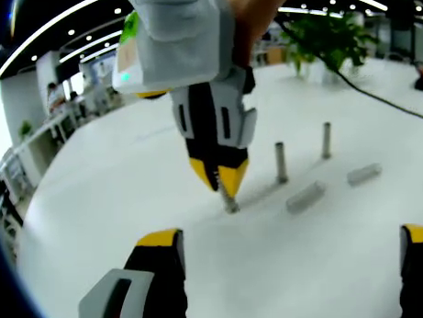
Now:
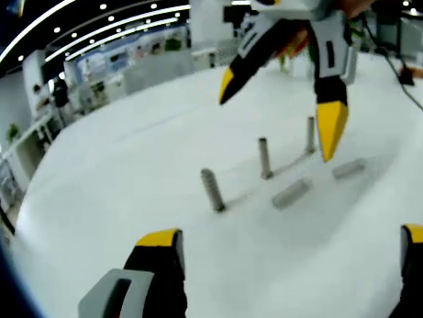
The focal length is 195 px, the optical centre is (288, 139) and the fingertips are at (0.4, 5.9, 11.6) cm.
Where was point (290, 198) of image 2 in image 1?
[304, 202]
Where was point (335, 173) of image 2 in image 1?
[350, 178]
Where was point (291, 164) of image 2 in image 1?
[306, 169]
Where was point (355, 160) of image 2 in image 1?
[370, 165]
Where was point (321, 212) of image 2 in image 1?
[334, 217]
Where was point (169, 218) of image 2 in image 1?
[177, 219]
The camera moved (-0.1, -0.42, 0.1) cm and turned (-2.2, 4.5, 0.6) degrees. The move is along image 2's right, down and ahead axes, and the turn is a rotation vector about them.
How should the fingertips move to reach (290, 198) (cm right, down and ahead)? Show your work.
In image 1: (304, 202)
Lens distortion: small
With the camera's turn undone = (304, 202) rotated by (2.2, -4.5, -0.6) degrees = (289, 194)
Parallax in y = 194 − 198 = -4 px, too small to triangulate
Estimated depth ≈ 22.4 cm
Right of the camera ≈ 0.3 cm
Down from the camera ≈ 7.0 cm
From the fingertips = (right, down, depth) − fingertips = (0.3, 7.0, 22.4) − (0.4, 5.9, 11.6) = (-0.1, 1.1, 10.8) cm
Between the fingers? no
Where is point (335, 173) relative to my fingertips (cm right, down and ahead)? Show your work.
In image 1: (350, 178)
Lens distortion: small
With the camera's turn undone = (350, 178) rotated by (2.2, -4.5, -0.6) degrees = (334, 169)
Parallax in y = 169 − 173 = -4 px, too small to triangulate
Estimated depth ≈ 25.0 cm
Right of the camera ≈ 6.2 cm
Down from the camera ≈ 4.4 cm
From the fingertips = (right, down, depth) − fingertips = (6.2, 4.4, 25.0) − (0.4, 5.9, 11.6) = (5.8, -1.5, 13.4) cm
Between the fingers? no
